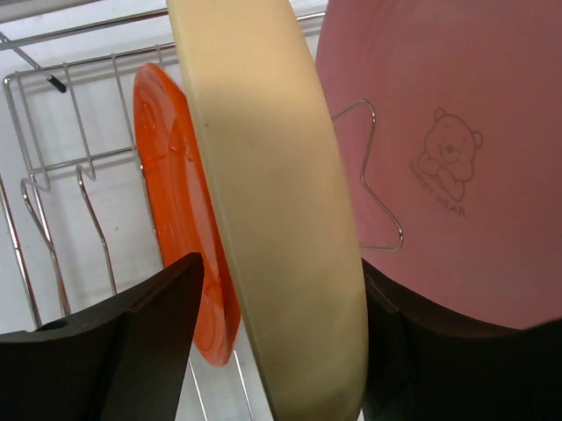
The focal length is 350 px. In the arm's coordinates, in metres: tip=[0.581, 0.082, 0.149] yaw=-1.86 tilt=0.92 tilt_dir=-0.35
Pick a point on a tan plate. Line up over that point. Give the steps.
Tan plate: pixel (264, 175)
Spot straight below the gripper: (270, 257)
Gap right in the picture ≈ -0.004 m
Gap up in the picture ≈ 0.024 m
Picture right, in the arm's axes = (cos(yaw), sin(yaw)) = (cos(-1.86), sin(-1.86)) = (-0.285, -0.958)
Picture up, in the arm's axes = (-sin(yaw), cos(yaw)) = (0.958, -0.285)
Move = gap right × picture right + gap up × picture up = -0.004 × (-0.285, -0.958) + 0.024 × (0.958, -0.285) = (0.024, -0.003) m
Goal = tip + move = (0.581, 0.082) + (0.024, -0.003) = (0.605, 0.079) m
Distance to move = √(0.024² + (-0.003)²) = 0.024 m
Lined up before the move (within 0.02 m)? 0.024 ≥ 0.02, so no
